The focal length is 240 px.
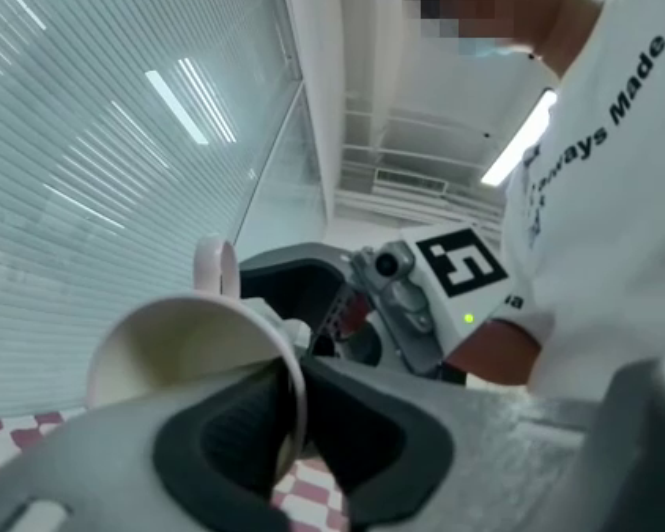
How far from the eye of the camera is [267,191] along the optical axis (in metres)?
1.082

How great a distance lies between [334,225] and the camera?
3326mm

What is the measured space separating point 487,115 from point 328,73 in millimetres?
1716

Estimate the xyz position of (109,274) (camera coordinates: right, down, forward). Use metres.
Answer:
(-0.486, 0.030, 0.386)

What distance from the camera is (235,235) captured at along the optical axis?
0.890 metres

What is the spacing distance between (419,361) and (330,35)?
209.1 centimetres

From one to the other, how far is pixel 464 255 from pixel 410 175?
2.922 m

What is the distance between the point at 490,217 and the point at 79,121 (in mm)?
3810

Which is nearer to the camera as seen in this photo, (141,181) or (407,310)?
(407,310)

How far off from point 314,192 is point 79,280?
1878 mm

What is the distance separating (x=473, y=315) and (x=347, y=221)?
330.9 cm

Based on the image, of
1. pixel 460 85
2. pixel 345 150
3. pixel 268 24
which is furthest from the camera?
pixel 345 150

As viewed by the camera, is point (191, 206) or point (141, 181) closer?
point (141, 181)

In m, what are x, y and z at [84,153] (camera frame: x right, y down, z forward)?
(-0.445, -0.203, 0.259)

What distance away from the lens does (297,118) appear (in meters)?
1.236

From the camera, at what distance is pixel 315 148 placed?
169.0 centimetres

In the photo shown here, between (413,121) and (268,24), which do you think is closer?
(268,24)

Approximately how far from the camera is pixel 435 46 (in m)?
1.532

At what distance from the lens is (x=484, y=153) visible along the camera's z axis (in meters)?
2.497

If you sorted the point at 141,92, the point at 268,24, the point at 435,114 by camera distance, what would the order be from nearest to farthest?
the point at 141,92, the point at 268,24, the point at 435,114

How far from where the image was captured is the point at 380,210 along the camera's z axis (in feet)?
10.365

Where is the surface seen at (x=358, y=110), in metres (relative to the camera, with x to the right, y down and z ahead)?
(0.358, -1.770, 2.444)

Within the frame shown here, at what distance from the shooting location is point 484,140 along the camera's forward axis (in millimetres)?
2333
